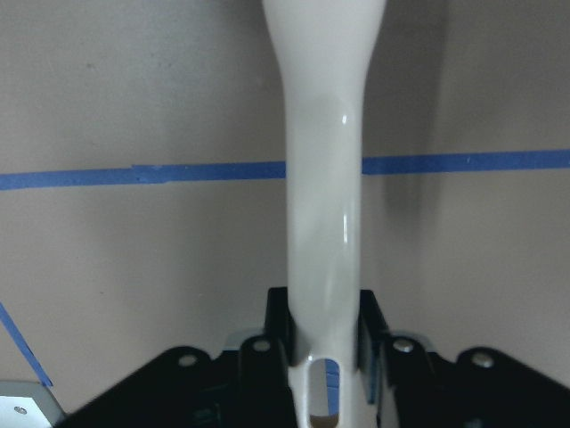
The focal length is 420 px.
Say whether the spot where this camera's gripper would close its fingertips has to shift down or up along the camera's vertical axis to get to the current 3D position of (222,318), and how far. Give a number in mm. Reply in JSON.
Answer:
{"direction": "down", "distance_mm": 34}

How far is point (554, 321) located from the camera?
0.258 m

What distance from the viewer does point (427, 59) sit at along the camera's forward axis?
0.183 m

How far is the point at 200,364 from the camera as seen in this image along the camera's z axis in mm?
104

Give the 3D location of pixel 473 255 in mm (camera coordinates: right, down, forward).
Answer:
(103, 24, 237)

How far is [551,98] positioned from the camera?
0.187m

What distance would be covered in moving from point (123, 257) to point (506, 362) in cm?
22.7

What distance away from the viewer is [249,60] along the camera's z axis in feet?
0.624

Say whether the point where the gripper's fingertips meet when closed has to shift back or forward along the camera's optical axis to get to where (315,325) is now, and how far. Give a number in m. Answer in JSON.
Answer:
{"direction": "back", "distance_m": 0.024}

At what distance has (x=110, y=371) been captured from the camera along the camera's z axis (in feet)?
1.085

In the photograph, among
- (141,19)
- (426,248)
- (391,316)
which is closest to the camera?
(141,19)

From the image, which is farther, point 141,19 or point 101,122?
point 101,122

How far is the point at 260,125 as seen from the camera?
0.207m

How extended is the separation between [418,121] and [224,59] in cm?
9.5

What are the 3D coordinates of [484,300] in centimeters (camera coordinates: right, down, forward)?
(11.8, 5.4, 25.5)

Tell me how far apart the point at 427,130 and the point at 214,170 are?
110 millimetres

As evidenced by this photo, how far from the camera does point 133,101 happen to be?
0.206m

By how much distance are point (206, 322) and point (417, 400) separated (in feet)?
0.742

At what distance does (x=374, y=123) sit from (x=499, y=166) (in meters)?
0.067

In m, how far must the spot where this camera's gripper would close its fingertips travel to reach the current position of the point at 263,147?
0.094

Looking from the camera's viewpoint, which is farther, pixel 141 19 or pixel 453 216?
pixel 453 216

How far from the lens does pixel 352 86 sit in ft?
0.407

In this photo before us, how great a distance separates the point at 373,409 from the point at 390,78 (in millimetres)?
186

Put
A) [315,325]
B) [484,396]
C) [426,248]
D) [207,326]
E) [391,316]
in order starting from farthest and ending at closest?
[207,326] > [391,316] > [426,248] > [315,325] > [484,396]

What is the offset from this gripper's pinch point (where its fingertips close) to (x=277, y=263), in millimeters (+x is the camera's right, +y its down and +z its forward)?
(-21, -8, 95)

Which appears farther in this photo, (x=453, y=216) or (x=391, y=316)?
(x=391, y=316)

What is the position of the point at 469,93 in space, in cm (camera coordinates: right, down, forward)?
(8.1, -5.4, 18.9)
